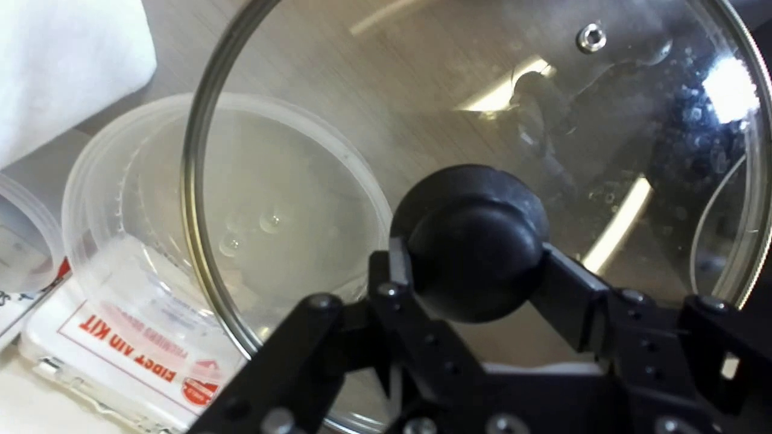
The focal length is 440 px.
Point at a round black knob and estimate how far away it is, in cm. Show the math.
Location: (476, 240)
Edges: (445, 169), (507, 315)
Size in pixels = √((507 - 445)² + (315 - 169)²) = 159 px
Actual size ≈ 5.8 cm
Distance from the camera = focal length × actual size / size in pixels = 440 × 5.8 / 159 = 16.1 cm
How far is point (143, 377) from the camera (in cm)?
39.3
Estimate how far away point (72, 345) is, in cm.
37.2
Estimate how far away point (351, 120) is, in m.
0.357
